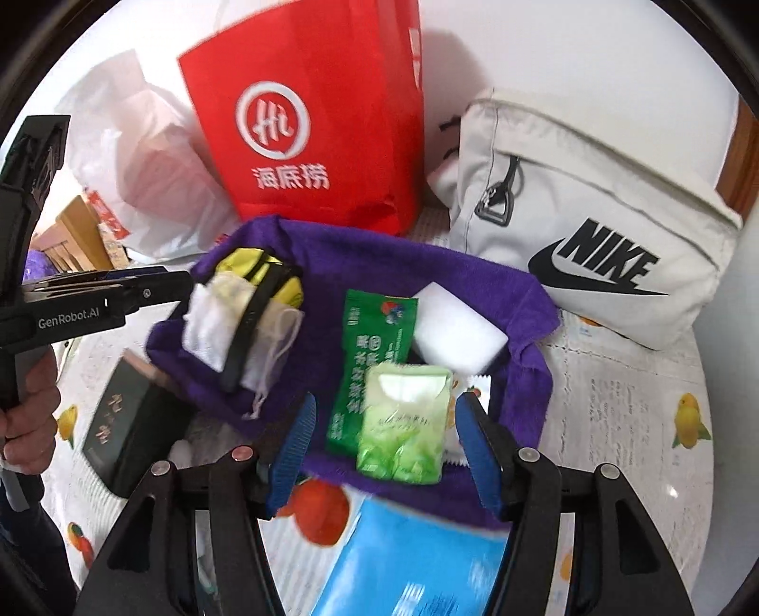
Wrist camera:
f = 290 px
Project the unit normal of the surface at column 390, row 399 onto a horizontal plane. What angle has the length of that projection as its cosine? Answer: Around 71 deg.
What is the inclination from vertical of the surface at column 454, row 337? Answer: Around 85 deg.
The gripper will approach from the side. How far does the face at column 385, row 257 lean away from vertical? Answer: Around 27 deg.
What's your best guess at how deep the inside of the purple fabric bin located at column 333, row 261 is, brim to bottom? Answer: Around 34 millimetres.
